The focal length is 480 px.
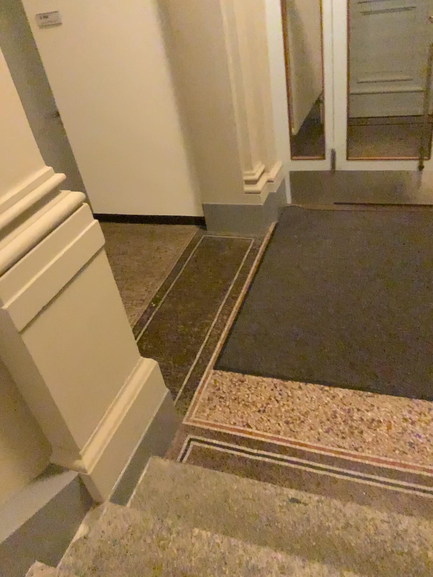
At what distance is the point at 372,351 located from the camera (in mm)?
2764

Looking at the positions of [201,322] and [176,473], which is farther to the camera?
[201,322]

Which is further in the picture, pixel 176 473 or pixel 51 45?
pixel 51 45

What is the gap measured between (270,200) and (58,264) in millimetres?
2658

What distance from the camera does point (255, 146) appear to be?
3885 mm

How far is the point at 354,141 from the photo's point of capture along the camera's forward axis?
14.3 feet

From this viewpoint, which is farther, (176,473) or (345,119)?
(345,119)

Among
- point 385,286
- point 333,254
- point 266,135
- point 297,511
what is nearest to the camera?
point 297,511

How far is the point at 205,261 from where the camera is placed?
3.84 metres

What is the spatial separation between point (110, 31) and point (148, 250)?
1.69 meters

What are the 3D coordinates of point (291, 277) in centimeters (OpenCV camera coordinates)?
(55, -4, 348)

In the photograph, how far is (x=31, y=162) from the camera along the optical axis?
156 cm

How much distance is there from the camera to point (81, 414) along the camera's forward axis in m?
1.85

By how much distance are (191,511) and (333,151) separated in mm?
3024

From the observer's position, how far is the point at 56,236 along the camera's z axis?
162 centimetres

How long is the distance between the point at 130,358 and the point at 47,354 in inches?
23.5

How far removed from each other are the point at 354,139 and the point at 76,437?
3666 millimetres

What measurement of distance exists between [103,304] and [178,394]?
3.19 feet

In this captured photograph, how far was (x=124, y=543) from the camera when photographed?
181 centimetres

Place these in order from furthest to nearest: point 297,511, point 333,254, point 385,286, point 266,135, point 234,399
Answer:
point 266,135, point 333,254, point 385,286, point 234,399, point 297,511

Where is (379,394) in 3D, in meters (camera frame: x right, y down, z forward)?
(0.86, 0.59, 2.53)

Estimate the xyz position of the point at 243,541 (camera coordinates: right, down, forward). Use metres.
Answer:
(0.11, 0.99, 1.84)

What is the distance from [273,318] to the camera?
315 cm
